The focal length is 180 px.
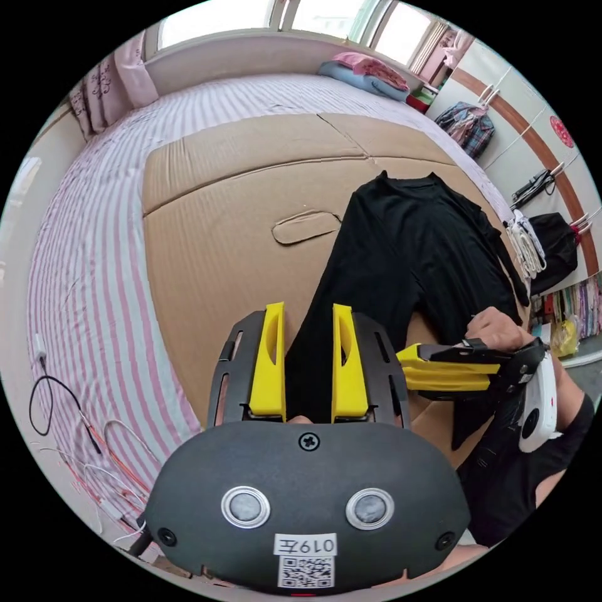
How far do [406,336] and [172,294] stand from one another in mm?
402

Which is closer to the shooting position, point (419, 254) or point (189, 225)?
point (189, 225)

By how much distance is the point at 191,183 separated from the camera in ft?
0.94

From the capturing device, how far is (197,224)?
0.889 feet

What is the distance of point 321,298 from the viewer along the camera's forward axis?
10.72 inches

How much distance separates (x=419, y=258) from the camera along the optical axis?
0.33 metres

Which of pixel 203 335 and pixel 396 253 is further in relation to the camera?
pixel 396 253

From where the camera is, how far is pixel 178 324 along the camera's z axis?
23.2cm

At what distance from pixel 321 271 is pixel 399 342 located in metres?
0.18

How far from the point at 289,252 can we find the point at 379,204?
239 mm

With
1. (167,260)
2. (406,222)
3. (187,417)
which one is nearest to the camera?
(187,417)

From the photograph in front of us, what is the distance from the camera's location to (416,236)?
34.0 cm

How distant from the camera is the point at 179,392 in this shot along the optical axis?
217 millimetres

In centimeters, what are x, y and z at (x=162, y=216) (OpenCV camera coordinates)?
(-29.1, -18.1, 26.2)

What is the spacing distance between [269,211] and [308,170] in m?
0.16

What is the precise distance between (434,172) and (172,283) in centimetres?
92.7

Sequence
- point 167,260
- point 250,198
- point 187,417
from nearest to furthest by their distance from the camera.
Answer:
point 187,417
point 167,260
point 250,198

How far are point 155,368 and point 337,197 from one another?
0.48 m

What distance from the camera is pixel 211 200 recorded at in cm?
28.6

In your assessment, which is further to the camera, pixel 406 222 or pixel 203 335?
pixel 406 222

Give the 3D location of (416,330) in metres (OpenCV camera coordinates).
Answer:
(0.212, 0.049, 0.291)

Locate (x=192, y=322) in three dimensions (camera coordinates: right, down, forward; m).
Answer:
(-0.170, 0.027, 0.236)

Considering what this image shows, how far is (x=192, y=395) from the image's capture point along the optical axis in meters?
0.21
